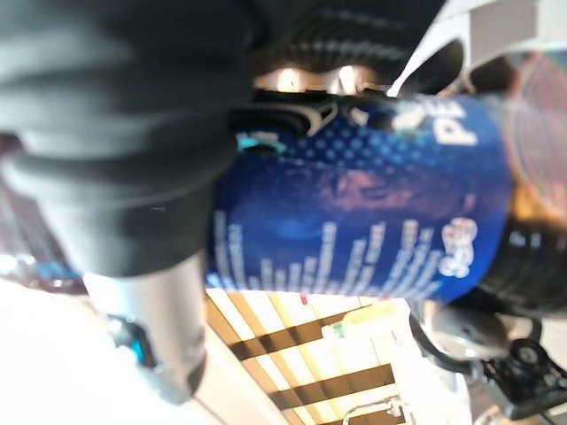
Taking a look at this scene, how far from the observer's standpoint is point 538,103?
0.076 meters

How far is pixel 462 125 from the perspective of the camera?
78 millimetres

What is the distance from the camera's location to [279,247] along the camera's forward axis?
0.082 metres

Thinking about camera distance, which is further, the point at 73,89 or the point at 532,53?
the point at 532,53

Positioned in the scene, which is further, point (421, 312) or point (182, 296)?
point (421, 312)

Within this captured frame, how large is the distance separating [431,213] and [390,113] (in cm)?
3.1

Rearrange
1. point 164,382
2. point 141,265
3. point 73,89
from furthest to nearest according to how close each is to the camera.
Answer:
1. point 164,382
2. point 141,265
3. point 73,89

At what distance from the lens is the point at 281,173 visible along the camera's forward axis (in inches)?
3.10

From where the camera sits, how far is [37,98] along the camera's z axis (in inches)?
1.85

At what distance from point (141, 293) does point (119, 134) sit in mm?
40

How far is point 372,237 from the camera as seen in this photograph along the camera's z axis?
8.0 cm

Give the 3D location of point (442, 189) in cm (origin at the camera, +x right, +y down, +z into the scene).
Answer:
(4.7, -1.0, 7.7)

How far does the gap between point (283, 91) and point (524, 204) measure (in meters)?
0.074

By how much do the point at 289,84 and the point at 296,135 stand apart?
2.0cm

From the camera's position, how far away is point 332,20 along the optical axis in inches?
2.47

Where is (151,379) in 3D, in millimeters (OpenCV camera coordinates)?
(-38, 49, 89)

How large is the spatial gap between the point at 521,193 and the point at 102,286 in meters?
0.112

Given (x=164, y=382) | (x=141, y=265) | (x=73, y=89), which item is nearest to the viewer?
(x=73, y=89)

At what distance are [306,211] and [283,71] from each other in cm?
4.0

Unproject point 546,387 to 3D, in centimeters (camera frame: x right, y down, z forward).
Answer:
(18.9, 11.1, 18.7)

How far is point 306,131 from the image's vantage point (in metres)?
0.080

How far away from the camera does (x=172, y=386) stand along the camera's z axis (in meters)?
0.093
